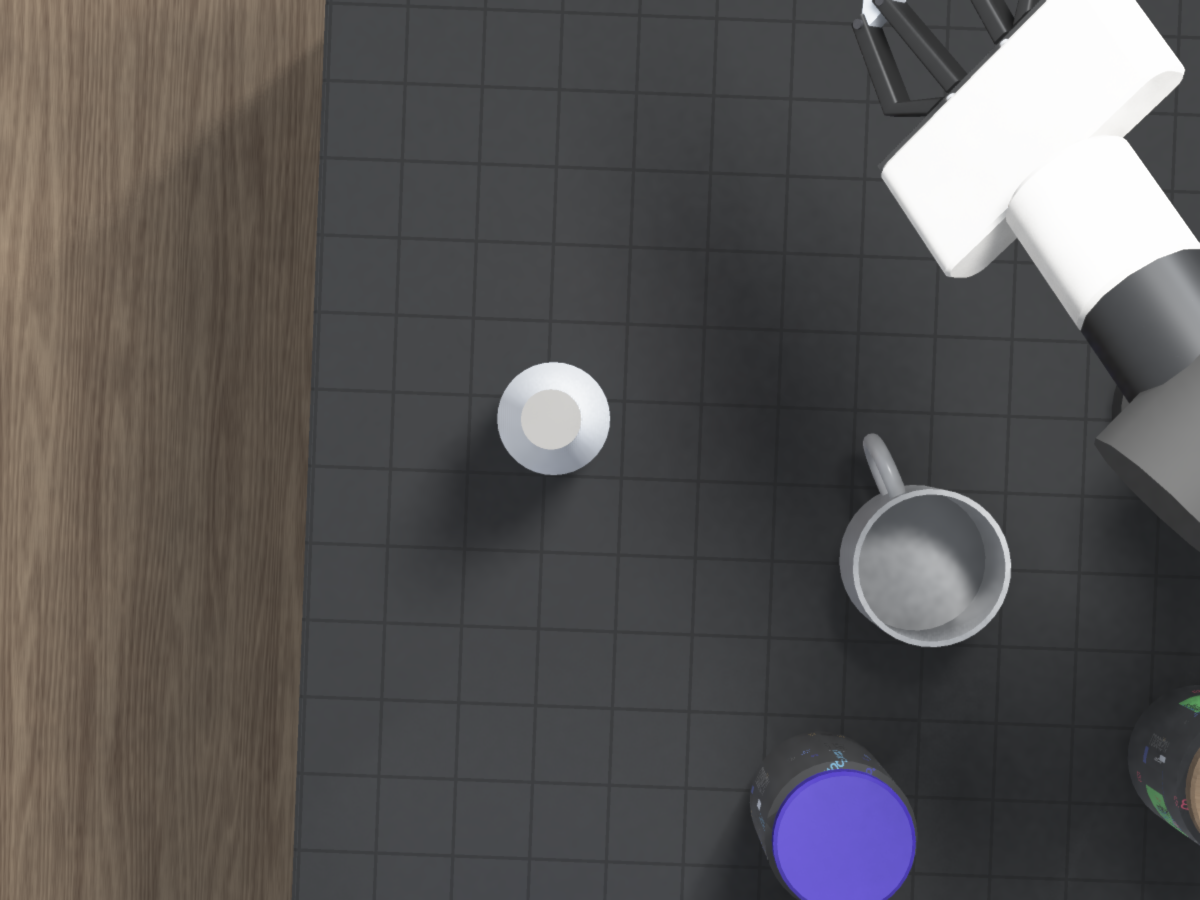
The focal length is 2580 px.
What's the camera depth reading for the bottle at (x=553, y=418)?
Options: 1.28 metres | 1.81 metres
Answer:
1.28 metres
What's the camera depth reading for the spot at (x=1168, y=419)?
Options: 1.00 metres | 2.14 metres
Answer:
1.00 metres
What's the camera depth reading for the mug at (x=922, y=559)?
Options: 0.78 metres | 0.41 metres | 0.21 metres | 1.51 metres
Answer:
1.51 metres
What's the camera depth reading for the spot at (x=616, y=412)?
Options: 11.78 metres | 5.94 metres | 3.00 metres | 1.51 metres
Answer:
1.51 metres
